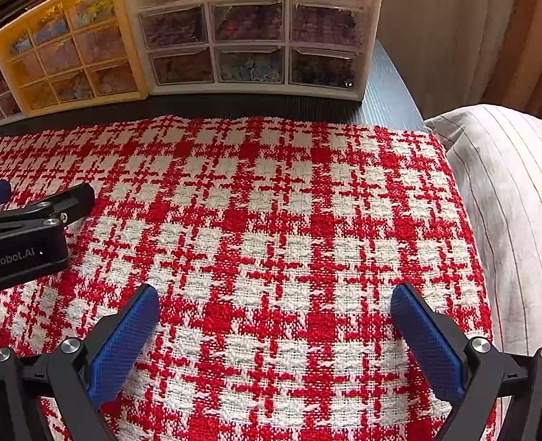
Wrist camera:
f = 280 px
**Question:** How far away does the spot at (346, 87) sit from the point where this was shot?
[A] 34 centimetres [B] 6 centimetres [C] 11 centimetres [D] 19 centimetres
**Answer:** D

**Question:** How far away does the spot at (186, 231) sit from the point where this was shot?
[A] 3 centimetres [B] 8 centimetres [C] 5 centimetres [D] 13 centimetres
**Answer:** D

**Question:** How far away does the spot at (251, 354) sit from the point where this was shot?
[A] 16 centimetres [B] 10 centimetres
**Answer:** B

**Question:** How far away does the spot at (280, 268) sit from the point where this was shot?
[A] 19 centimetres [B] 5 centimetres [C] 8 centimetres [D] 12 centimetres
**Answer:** D

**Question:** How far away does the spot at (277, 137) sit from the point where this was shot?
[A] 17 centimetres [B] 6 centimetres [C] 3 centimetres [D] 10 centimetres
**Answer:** A

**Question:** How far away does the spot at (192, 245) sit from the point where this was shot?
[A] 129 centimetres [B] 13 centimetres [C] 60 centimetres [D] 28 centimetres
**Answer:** B

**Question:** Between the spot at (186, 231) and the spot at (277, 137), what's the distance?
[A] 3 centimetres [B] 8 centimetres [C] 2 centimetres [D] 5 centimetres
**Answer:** B

